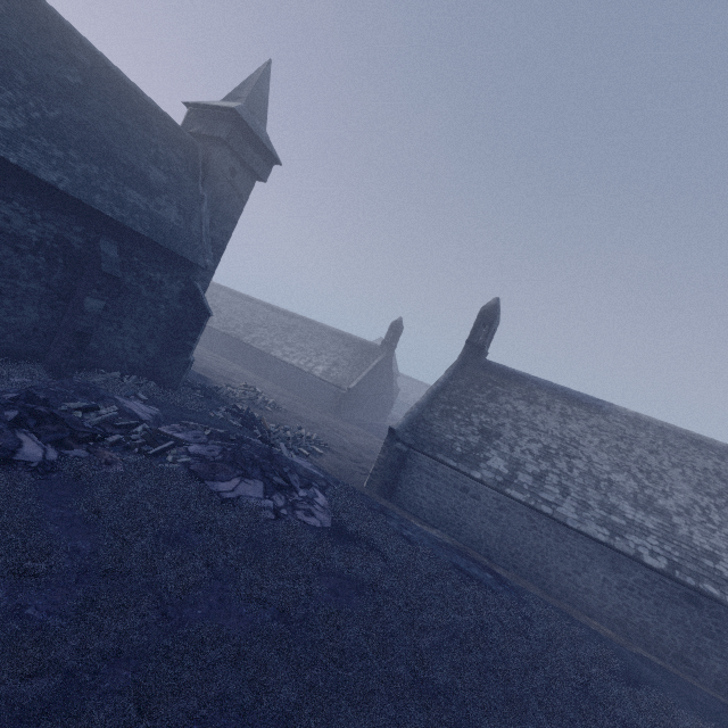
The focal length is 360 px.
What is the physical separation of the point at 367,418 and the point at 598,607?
105ft

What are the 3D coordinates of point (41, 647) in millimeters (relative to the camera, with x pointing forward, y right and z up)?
(4602, -4077, -3588)

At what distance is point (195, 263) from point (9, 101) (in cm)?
785

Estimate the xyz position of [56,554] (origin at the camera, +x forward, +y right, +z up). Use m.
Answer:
(6.07, -5.13, -3.18)

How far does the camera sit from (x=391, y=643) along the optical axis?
7.95 m

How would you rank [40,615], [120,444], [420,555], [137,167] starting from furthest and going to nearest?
[137,167]
[420,555]
[120,444]
[40,615]

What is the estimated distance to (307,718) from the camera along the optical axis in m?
5.15

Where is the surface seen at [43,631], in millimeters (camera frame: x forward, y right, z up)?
(4777, -4203, -3516)

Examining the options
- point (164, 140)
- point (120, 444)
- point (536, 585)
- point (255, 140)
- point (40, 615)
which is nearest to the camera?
point (40, 615)

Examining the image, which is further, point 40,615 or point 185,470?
point 185,470

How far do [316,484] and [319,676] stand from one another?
924 centimetres

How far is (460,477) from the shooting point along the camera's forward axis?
660 inches

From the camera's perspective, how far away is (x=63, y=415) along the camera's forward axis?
10.2 meters

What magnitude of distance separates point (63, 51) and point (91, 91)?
4.41 feet

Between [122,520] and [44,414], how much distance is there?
4747 mm

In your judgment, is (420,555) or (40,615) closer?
(40,615)

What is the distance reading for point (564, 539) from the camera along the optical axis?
580 inches

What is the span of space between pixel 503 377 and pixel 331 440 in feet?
39.5

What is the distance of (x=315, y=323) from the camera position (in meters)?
48.8

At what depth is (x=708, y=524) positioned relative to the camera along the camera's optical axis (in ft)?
48.2

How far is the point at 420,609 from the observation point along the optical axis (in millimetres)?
8922

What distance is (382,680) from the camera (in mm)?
6578

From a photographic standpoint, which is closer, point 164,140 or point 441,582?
point 441,582
